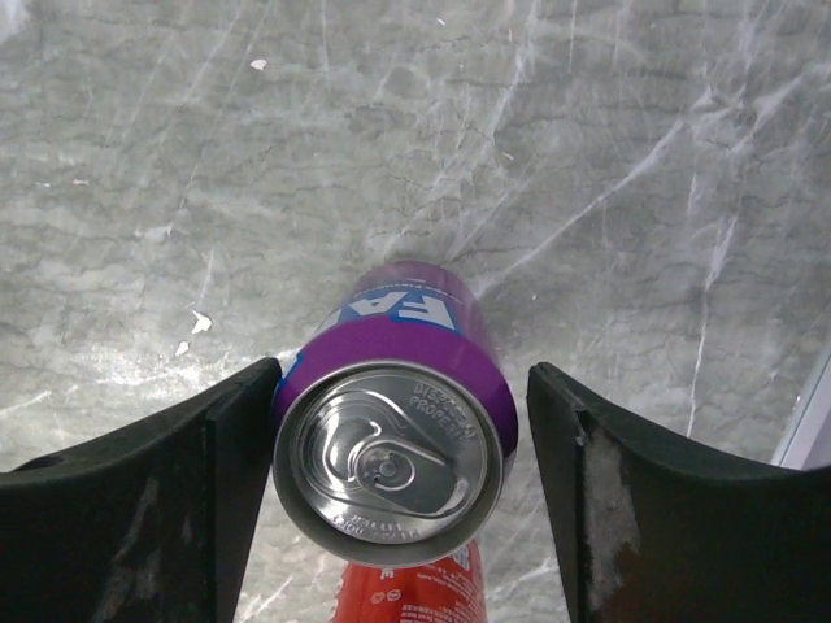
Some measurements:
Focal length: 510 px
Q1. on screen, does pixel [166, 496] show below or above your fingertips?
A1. below

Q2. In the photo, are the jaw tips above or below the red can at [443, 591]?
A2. above

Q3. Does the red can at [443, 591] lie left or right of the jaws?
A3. right

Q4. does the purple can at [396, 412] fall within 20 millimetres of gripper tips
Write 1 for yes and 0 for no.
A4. 0

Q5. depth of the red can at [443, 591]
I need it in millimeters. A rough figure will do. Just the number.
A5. 192

